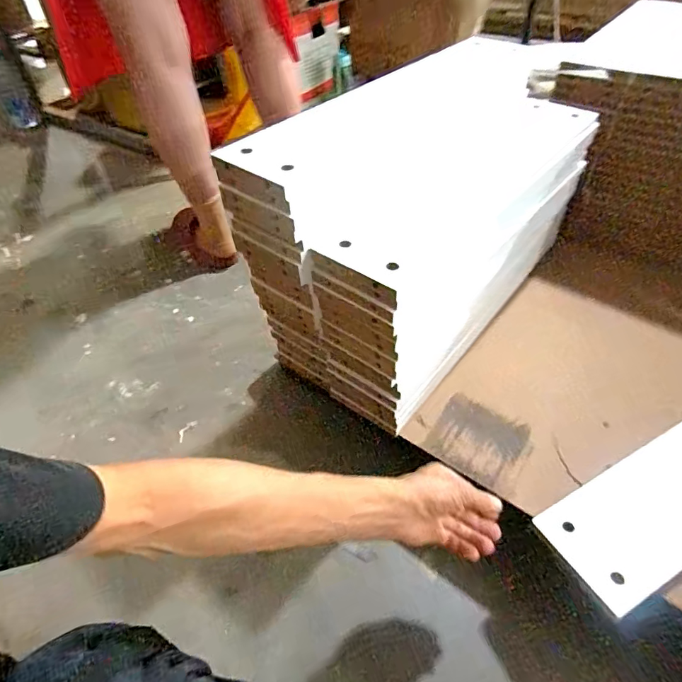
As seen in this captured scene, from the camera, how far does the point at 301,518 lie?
0.401 m

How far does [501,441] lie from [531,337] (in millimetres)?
212

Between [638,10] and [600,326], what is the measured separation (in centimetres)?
76.2

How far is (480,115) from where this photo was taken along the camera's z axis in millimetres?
693

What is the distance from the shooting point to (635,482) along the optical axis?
1.829 feet

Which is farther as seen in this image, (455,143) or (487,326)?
(487,326)

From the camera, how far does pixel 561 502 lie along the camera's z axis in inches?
21.60

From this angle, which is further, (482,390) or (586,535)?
(482,390)

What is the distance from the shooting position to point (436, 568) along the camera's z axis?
0.630m

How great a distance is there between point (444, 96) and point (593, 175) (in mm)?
335

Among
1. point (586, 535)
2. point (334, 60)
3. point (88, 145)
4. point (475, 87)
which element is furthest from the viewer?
point (334, 60)

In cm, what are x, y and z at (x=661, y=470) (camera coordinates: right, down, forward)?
(39.0, 15.7, 56.4)

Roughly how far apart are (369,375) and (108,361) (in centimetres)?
62.9

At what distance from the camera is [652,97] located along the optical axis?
0.736 metres

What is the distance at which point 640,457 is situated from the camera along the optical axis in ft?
1.903

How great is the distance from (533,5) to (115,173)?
6.567 feet

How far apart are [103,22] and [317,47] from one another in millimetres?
850

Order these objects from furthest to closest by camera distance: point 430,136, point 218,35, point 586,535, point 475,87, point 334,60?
point 334,60 → point 218,35 → point 475,87 → point 430,136 → point 586,535

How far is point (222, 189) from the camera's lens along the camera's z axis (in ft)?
1.714

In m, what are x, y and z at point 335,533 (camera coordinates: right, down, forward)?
(-0.005, 0.173, 0.419)

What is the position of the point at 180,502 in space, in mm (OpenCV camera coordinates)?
(-123, 124, 355)

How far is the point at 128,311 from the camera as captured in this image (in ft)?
3.340

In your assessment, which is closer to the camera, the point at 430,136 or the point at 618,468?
the point at 618,468
